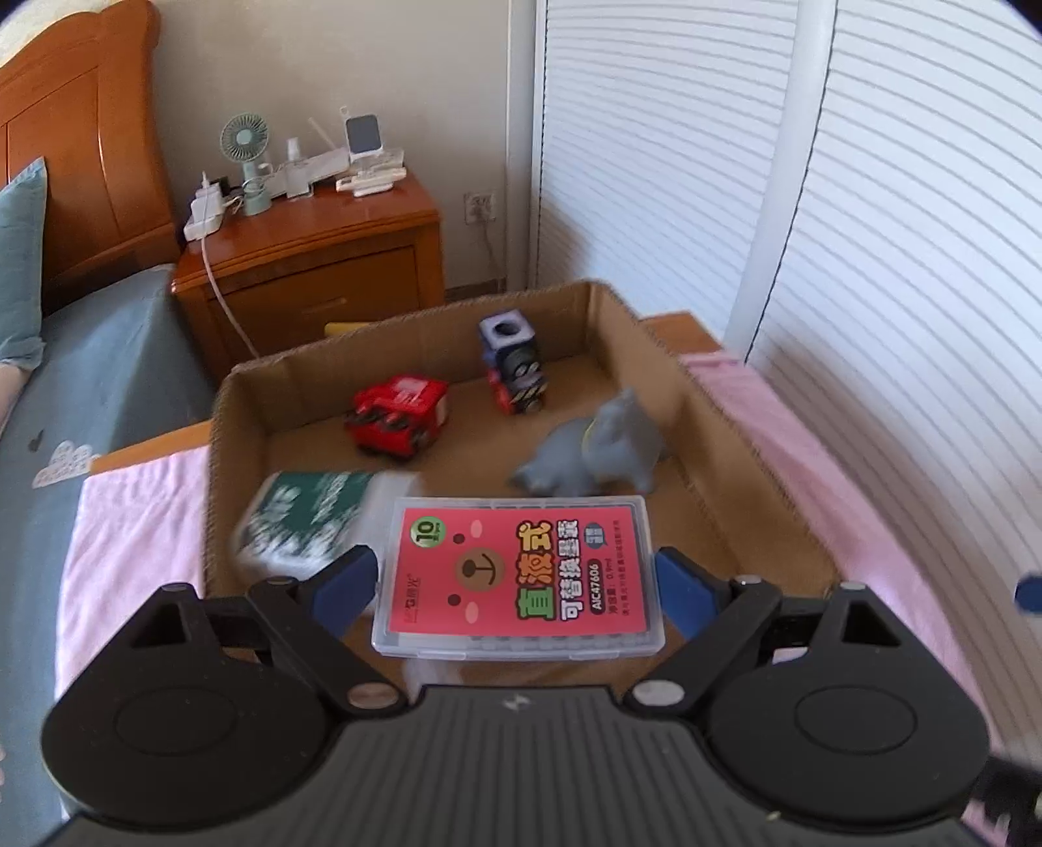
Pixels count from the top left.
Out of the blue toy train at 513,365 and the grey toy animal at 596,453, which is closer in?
grey toy animal
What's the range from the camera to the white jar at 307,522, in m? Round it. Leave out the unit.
0.19
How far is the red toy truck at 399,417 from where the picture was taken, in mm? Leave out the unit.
268
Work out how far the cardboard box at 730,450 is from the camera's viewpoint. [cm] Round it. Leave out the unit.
22
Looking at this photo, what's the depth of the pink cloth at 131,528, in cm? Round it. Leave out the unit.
25
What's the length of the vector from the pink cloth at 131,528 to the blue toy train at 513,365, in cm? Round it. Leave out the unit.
29
